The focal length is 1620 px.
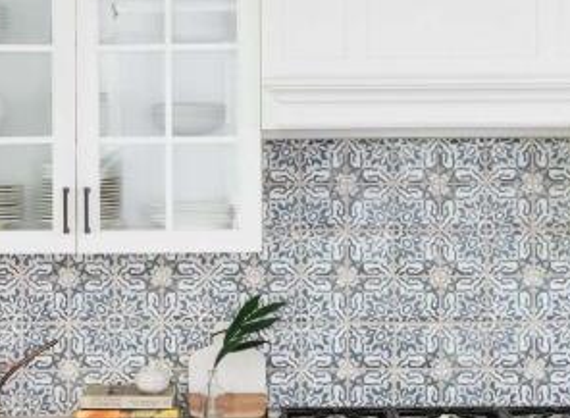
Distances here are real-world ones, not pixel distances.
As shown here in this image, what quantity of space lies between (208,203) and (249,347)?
1.52 feet

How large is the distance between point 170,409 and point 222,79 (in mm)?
918

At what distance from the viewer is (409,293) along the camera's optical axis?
184 inches

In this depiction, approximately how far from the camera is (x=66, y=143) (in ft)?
14.3

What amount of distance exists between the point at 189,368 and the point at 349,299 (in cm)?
50

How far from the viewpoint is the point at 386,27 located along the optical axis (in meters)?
4.16

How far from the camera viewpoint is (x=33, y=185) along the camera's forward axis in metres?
4.40

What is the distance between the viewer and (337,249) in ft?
15.3

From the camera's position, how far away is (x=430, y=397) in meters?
4.67

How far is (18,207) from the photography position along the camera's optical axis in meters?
4.39

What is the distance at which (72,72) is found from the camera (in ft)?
14.3

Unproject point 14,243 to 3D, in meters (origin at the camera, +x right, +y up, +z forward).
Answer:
(-0.72, -0.09, 4.39)

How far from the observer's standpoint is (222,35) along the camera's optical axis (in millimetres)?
4368

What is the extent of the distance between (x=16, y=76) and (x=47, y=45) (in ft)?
0.39

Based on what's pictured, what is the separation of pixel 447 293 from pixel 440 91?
74 cm

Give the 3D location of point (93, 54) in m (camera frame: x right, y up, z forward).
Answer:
(-0.51, 0.41, 4.36)

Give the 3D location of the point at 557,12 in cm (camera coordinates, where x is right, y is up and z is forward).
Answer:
(70, 51, 413)

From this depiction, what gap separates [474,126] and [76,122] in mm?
1062
